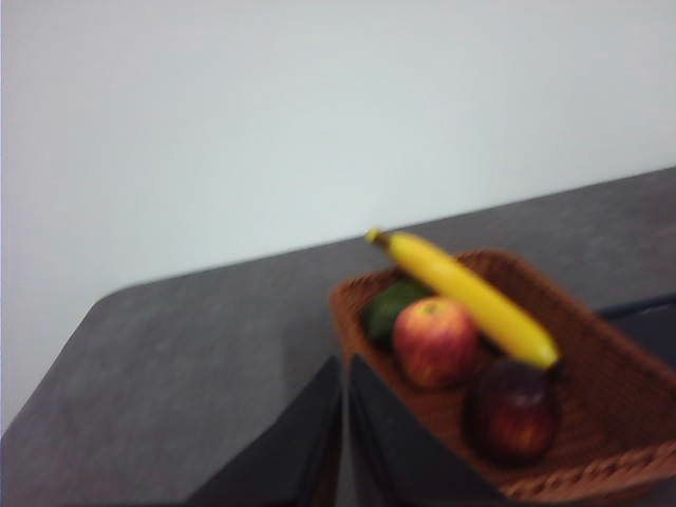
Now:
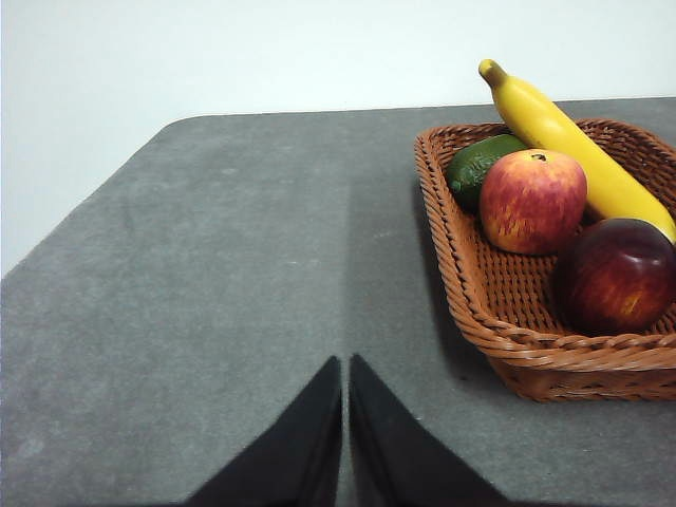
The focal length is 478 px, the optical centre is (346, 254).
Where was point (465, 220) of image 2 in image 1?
[386, 362]
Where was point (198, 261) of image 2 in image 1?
[146, 457]
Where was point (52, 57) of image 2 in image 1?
out of view
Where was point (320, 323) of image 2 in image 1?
hidden
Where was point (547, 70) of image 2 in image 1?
[432, 196]
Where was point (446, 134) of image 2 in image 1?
[355, 285]
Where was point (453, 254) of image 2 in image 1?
hidden
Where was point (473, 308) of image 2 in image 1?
hidden
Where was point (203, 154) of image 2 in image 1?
[135, 329]
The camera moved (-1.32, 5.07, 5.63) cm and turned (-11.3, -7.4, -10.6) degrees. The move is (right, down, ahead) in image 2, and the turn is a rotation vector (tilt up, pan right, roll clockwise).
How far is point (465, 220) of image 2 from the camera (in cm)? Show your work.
Same point in image 1: (386, 362)
Lens distortion: small
With the camera's turn undone = (386, 362) rotated by (11.3, 7.4, 10.6) degrees = (435, 278)
Parallax in y = 278 − 220 = 58 px
Pixels from centre = 278 − 254 = 24 px
Depth = (focal length × move down − pixels from centre × move ahead) ÷ parallax = (478 × 5.07 − 24 × 5.63) ÷ 58 = (2423.46 − 135.12) ÷ 58 = 2288.34 ÷ 58 = 39.5 cm
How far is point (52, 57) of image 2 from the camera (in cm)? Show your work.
Same point in image 1: out of view, so can't triangulate
Estimated depth ≈ 67.7 cm
